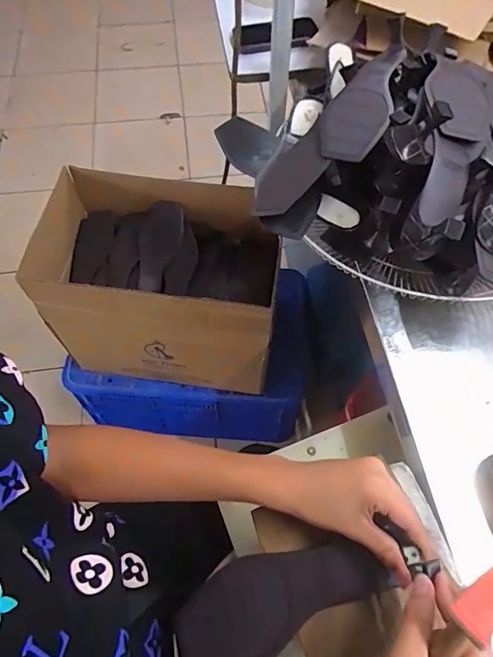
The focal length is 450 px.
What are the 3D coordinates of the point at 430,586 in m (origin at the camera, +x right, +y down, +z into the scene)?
(0.141, 0.197, 0.345)

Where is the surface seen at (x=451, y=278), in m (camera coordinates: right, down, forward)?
(0.255, -0.062, 0.561)

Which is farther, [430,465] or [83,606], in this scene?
[430,465]

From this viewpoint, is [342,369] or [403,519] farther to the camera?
[342,369]

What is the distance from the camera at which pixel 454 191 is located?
501mm

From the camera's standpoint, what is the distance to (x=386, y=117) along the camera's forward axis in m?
0.53

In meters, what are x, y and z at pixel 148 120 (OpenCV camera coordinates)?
(-0.438, -0.928, 2.013)

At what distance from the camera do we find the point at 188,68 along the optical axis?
7.299 feet

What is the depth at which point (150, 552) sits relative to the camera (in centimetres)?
57.3

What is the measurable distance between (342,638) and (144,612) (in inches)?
7.35

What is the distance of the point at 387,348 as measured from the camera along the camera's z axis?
56.8cm

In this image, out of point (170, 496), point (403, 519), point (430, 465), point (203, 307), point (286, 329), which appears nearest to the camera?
point (403, 519)

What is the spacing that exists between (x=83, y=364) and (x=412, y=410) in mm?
805

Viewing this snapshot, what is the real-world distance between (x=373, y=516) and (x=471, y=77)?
0.54 metres

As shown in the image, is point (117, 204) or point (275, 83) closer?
point (275, 83)

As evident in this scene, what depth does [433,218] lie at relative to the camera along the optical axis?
50.4 centimetres

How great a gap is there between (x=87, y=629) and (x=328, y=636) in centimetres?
20.7

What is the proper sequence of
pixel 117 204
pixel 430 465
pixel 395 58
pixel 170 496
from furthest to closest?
pixel 117 204
pixel 395 58
pixel 430 465
pixel 170 496

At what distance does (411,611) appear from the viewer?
334mm

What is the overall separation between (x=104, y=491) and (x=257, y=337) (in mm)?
437

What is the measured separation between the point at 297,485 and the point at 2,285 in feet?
5.24

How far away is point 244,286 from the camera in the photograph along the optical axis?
0.91 m

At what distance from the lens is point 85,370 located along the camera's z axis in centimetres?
110.4
